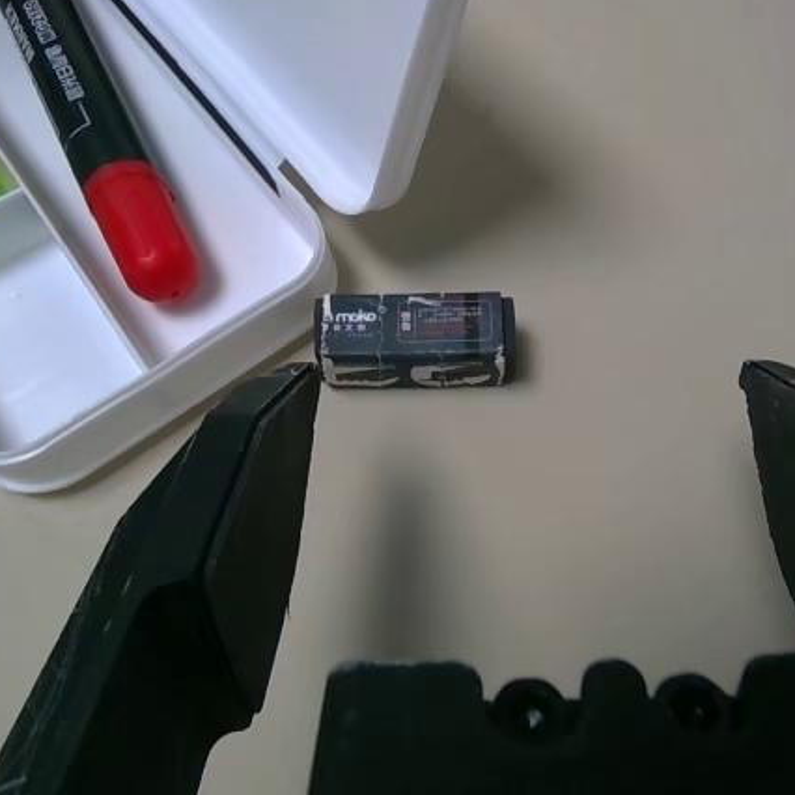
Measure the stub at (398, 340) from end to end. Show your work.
Physical span: about 4.1 cm
Opposite edges: (316, 340), (514, 340)
Apparent span = 514 - 316 = 198 px
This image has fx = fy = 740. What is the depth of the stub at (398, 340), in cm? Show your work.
Distance = focal length * physical span / apparent span = 740 * 4.1 / 198 = 15.3 cm
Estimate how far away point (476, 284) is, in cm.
17.3
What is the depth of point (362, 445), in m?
0.155
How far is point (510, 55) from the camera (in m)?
0.210
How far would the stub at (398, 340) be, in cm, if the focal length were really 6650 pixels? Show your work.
Distance = focal length * physical span / apparent span = 6650 * 4.1 / 198 = 137.7 cm
